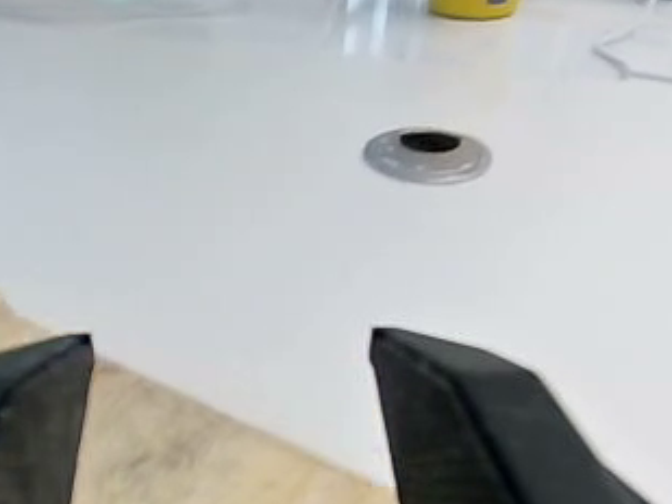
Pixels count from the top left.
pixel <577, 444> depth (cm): 6.9
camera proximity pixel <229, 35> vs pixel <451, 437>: pixel <451, 437>
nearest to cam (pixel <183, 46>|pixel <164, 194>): pixel <164, 194>
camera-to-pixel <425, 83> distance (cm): 43.1
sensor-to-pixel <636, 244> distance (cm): 28.2
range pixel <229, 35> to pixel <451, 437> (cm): 48.2
